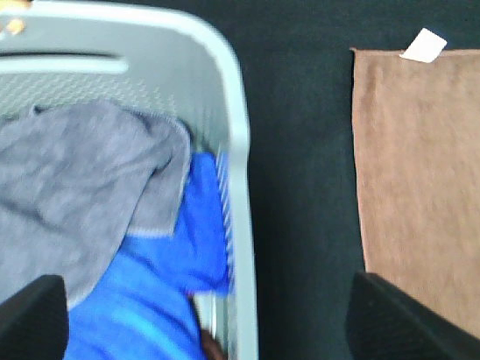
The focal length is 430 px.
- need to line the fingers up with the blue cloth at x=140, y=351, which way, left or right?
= left
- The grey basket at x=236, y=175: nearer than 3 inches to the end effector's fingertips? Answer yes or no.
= No
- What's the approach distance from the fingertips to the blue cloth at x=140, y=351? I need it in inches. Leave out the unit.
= 6.3
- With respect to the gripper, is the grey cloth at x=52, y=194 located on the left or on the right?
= left
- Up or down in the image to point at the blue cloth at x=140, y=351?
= down
